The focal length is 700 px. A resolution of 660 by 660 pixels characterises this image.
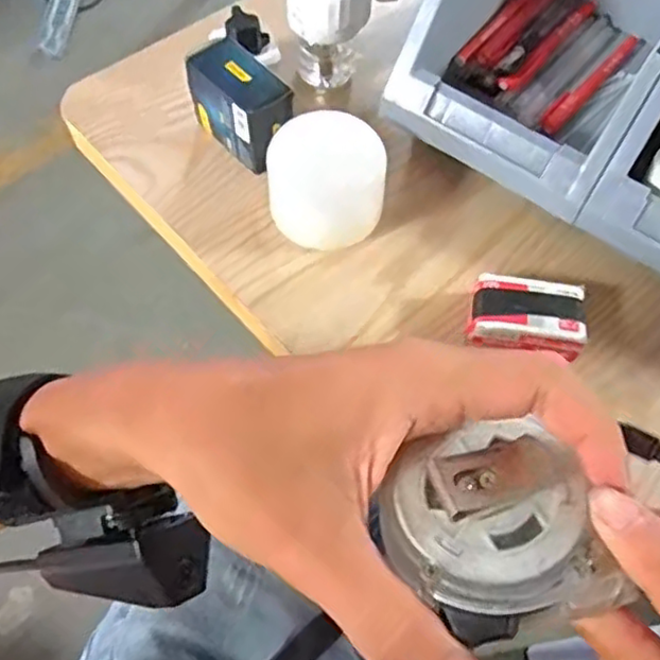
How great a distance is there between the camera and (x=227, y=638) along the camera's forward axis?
1.744ft

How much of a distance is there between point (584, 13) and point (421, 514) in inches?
20.42

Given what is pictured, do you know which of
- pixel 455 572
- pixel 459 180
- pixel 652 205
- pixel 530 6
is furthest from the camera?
pixel 530 6

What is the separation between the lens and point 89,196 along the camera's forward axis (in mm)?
1479

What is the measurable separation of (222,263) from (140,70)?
19.0cm

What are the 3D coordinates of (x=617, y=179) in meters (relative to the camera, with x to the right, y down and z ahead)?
(0.180, -0.094, 0.422)

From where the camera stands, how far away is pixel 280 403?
0.20 metres

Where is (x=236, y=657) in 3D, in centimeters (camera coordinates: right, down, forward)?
(-6.8, 23.9, 52.3)

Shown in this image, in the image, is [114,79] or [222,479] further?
[114,79]

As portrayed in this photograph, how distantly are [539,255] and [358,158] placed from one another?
5.61 inches

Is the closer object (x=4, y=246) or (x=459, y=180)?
(x=459, y=180)

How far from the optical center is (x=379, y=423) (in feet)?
0.65

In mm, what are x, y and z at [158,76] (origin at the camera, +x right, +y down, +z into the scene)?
(-129, -193, 540)

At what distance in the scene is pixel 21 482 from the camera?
24.3 centimetres

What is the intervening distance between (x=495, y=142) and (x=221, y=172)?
191 millimetres

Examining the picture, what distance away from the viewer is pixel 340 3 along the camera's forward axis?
46.4 centimetres

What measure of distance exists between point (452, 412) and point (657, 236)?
294 mm

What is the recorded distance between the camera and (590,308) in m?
0.45

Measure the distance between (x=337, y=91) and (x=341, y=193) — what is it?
0.14 metres

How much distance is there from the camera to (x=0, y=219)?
144.1 cm

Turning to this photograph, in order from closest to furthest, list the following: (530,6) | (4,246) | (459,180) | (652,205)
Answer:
(652,205) → (459,180) → (530,6) → (4,246)

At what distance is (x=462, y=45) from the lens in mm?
511

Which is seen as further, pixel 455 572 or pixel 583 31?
pixel 583 31
